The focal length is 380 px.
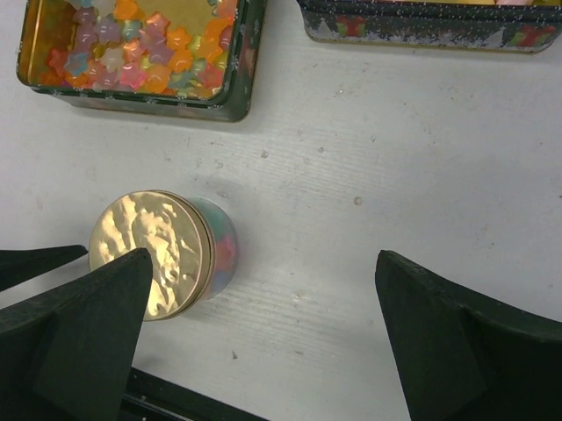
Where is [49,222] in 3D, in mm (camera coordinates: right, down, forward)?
(-205, 11, 329)

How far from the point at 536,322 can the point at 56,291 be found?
0.114 meters

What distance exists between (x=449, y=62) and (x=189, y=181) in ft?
0.693

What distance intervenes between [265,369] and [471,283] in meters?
0.159

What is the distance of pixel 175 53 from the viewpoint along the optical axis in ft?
0.981

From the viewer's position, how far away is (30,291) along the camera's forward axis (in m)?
0.332

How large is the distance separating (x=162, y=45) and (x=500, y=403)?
0.317 metres

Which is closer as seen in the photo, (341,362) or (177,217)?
(177,217)

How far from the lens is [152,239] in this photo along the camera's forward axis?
9.29 inches

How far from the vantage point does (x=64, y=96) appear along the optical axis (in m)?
0.287

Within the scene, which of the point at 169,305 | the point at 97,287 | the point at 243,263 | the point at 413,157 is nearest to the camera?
the point at 97,287

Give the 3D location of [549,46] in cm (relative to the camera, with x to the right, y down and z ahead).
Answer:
(17.9, -11.0, 25.7)

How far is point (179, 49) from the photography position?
0.299 m

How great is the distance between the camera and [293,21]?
293mm

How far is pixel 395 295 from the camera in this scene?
0.418 ft

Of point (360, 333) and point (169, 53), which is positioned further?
point (169, 53)

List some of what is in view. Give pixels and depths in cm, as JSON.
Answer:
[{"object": "jar", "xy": [164, 254], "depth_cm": 23.3}]

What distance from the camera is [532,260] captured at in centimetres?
25.3
